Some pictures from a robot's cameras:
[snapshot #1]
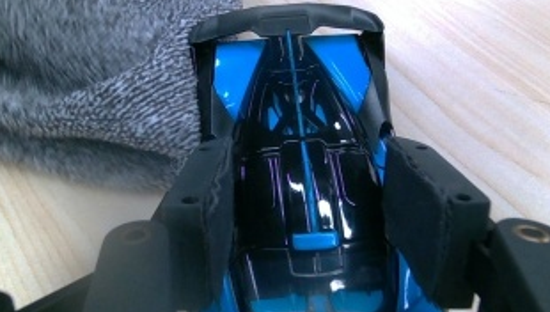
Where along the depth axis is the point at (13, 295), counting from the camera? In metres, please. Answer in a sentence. The distance between the lens and the point at (13, 295) is 0.121m.
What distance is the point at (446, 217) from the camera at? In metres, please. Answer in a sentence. The depth of the point at (446, 217) is 0.068m.
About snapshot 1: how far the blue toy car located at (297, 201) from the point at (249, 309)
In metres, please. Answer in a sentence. The 3D distance between the blue toy car located at (297, 201) and the point at (249, 309) comes to 0.025m.
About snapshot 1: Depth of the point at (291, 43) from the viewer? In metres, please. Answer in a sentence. Seen from the camera, the point at (291, 43) lies at a depth of 0.119m.
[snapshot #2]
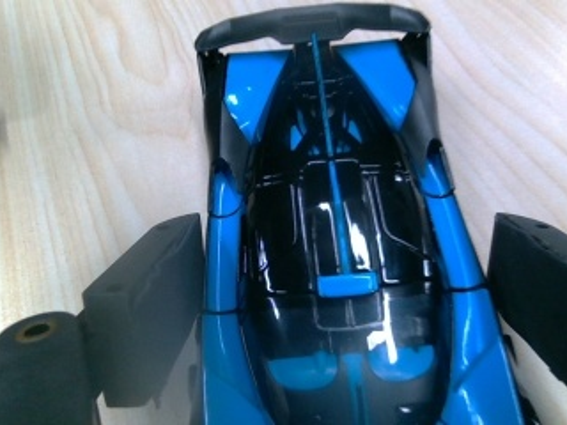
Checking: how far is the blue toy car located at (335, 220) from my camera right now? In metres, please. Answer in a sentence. From the look of it, the blue toy car located at (335, 220) is 0.081m from the camera.
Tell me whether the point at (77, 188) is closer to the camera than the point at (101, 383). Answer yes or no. no
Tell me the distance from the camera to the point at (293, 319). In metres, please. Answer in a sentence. The distance between the lens and the point at (293, 319) is 0.076m.
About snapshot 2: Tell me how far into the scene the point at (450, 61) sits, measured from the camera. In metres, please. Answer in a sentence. The point at (450, 61) has a depth from the camera of 0.146m.
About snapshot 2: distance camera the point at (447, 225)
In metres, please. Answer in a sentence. The camera is separated from the point at (447, 225) by 0.080m.
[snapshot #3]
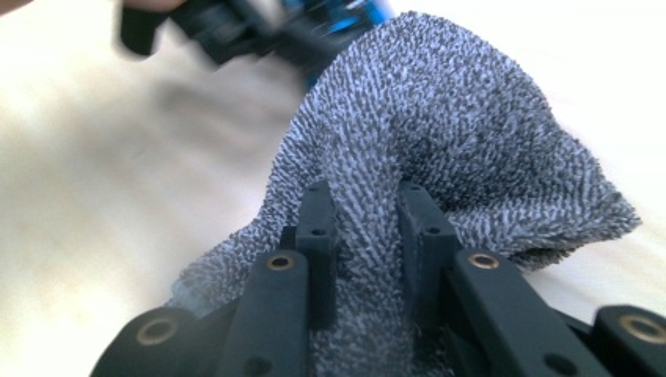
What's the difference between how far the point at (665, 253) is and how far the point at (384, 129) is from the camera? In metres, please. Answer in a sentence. The distance from the camera to the point at (665, 253) exceeds that to the point at (384, 129) by 0.049m.
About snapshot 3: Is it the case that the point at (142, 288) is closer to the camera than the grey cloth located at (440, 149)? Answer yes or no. no
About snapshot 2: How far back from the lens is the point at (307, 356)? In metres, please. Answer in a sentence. The depth of the point at (307, 356) is 0.073m.
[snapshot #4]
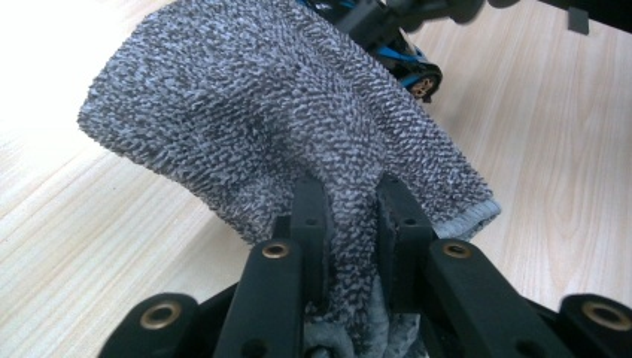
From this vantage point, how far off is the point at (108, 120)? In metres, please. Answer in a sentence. The camera is separated from the point at (108, 120) by 0.098m.
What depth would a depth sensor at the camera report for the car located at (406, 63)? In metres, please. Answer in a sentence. Seen from the camera, the car located at (406, 63) lies at a depth of 0.196m.
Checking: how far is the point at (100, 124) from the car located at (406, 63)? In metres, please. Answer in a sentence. The estimated distance from the car located at (406, 63) to the point at (100, 124) is 0.164m.
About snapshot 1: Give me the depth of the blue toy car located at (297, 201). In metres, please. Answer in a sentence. Along the camera's viewing axis, the blue toy car located at (297, 201) is 0.088m out.
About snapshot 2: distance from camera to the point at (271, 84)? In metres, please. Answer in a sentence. The estimated depth of the point at (271, 84) from the camera is 0.097m.
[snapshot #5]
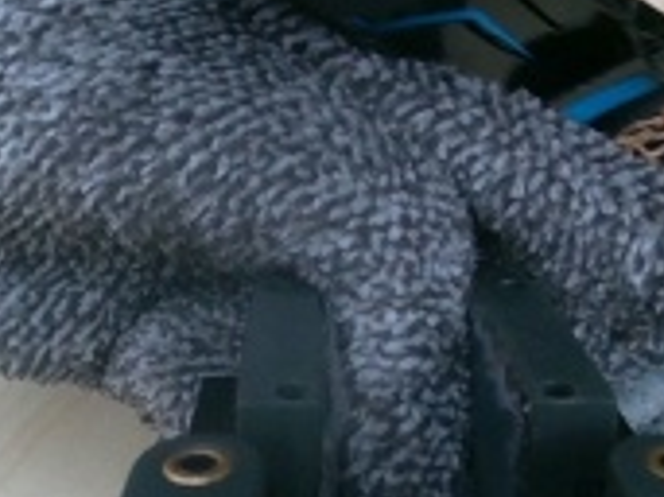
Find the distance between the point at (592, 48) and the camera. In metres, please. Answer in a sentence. The point at (592, 48) is at a depth of 0.125m.
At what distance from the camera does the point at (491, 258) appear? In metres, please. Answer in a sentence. Looking through the camera, the point at (491, 258) is about 0.096m away.
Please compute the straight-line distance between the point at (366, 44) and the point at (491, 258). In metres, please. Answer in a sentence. A string stretched from the point at (366, 44) to the point at (491, 258) would measure 0.028m.
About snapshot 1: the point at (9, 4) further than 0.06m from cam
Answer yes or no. yes
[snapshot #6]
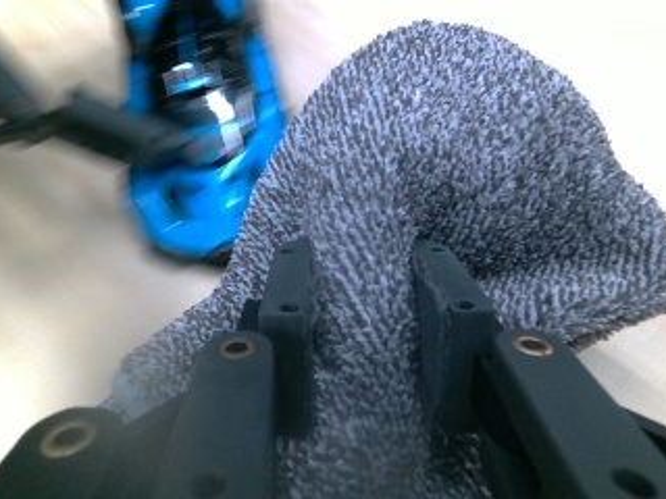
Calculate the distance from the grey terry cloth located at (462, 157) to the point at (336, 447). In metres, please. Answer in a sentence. In the real scene, the grey terry cloth located at (462, 157) and the point at (336, 447) are separated by 0.058m, point to point.
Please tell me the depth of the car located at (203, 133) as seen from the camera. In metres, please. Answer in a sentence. Relative to the camera, the car located at (203, 133) sits at a depth of 0.166m.
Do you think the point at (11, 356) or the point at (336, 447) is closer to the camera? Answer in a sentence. Between the point at (11, 356) and the point at (336, 447), the lens is nearest to the point at (336, 447).
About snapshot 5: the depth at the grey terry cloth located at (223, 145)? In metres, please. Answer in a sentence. The image puts the grey terry cloth located at (223, 145) at a depth of 0.090m.
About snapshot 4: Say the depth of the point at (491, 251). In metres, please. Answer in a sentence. The camera sees the point at (491, 251) at a depth of 0.202m.
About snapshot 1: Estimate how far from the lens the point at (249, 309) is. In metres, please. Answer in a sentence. From the lens, the point at (249, 309) is about 0.082m away.
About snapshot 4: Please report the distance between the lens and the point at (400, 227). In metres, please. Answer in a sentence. The depth of the point at (400, 227) is 0.075m.
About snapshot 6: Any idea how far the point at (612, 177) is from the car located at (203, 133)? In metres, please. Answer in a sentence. Between the point at (612, 177) and the car located at (203, 133), the distance is 0.131m.
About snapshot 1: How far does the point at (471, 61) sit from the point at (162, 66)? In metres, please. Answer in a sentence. The actual distance between the point at (162, 66) and the point at (471, 61) is close to 0.133m.
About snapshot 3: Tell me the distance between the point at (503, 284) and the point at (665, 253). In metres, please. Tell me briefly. Straight-line distance, the point at (503, 284) to the point at (665, 253): 0.137m.
